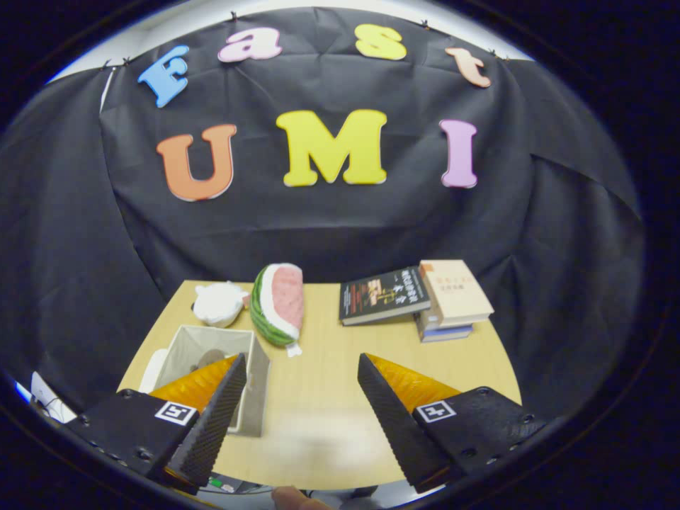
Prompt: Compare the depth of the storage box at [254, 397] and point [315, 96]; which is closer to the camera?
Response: The storage box at [254, 397]

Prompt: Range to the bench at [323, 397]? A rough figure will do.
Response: 44 centimetres

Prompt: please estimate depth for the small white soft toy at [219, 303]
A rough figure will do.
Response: 59 centimetres

